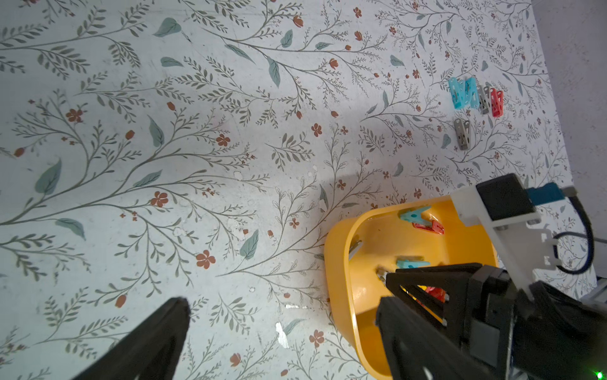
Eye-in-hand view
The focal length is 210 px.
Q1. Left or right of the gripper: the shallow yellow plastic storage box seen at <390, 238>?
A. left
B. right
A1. B. right

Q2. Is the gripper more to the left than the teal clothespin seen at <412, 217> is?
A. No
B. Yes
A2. B. Yes

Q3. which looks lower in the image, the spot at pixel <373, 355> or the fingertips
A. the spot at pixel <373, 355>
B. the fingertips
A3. A. the spot at pixel <373, 355>

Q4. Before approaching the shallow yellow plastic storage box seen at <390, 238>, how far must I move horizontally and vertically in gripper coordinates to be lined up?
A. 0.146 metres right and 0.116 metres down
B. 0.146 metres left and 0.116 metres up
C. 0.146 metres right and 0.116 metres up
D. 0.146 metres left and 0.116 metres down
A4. A. 0.146 metres right and 0.116 metres down

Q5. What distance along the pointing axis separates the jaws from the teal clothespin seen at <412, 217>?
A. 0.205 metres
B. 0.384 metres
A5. A. 0.205 metres

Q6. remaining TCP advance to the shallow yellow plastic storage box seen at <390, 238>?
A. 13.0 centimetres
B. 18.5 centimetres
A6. B. 18.5 centimetres

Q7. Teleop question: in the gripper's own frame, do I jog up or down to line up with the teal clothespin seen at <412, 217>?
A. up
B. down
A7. B. down

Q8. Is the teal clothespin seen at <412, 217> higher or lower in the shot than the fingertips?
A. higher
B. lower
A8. A. higher

